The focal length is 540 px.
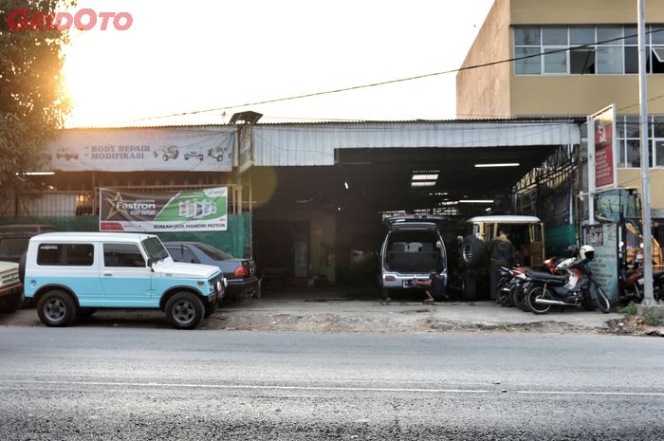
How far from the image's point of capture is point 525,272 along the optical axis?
12656 mm

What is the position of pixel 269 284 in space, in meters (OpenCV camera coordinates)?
(-2.53, 2.62, 21.88)

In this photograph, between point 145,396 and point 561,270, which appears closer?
point 145,396

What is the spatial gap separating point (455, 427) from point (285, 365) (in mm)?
3094

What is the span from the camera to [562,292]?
12.4 m

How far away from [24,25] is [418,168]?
1300 cm

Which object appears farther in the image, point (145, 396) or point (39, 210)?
point (39, 210)

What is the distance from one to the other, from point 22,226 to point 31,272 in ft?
13.4

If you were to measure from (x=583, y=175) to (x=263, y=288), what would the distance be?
11.6 metres

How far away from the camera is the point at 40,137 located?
50.3 feet

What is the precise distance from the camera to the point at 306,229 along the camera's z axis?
23578 mm

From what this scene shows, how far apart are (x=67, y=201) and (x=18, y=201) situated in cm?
148

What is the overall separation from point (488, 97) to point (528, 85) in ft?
15.2

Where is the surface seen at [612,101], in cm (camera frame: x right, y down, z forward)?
(1265, -540, 2430)

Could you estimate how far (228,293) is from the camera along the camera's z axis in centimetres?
1299

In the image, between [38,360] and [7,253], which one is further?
[7,253]

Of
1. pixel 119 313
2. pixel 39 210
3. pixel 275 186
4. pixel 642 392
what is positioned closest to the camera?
pixel 642 392

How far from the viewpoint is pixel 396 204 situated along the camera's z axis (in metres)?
30.0

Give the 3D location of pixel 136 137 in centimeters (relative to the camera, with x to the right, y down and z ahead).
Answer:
(-585, -247, 1608)

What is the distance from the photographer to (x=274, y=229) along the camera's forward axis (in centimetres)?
2372

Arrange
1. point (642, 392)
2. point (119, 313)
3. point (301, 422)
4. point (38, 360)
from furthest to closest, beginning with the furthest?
point (119, 313)
point (38, 360)
point (642, 392)
point (301, 422)

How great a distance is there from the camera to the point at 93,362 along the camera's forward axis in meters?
7.38

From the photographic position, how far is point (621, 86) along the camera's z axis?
24453 millimetres
